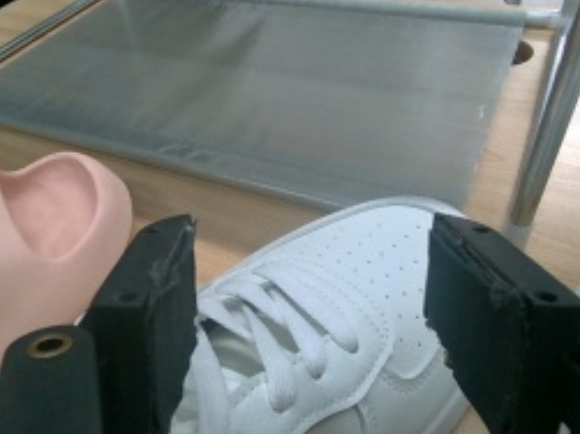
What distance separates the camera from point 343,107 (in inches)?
14.15

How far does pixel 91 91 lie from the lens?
41.1cm

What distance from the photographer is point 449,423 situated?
18.2 centimetres

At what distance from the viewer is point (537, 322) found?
2.77 inches

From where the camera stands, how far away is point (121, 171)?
0.334 m

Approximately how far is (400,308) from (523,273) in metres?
0.093

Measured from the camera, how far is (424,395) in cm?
16.2

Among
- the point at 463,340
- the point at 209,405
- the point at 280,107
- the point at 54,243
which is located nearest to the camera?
the point at 463,340

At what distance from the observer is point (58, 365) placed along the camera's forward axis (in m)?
0.062

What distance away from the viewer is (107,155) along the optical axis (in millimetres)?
349

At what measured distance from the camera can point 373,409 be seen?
0.147m

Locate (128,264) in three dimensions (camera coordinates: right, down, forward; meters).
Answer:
(-0.027, 0.008, 0.082)

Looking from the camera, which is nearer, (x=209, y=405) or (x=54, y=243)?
(x=209, y=405)

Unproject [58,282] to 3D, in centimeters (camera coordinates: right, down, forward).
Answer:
(-11.0, 3.1, 23.4)

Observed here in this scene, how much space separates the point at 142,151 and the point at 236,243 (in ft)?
0.376

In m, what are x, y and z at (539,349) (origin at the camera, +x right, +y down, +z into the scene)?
(0.035, 0.019, 0.071)

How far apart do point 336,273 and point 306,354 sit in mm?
40

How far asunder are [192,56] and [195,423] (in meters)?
0.376

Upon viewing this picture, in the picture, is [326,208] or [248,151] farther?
[248,151]

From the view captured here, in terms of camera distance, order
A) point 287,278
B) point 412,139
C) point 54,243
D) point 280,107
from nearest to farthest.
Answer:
point 287,278
point 54,243
point 412,139
point 280,107

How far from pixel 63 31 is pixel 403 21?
1.099 feet

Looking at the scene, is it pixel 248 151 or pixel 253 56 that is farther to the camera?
pixel 253 56

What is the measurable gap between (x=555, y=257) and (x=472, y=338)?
0.198 meters
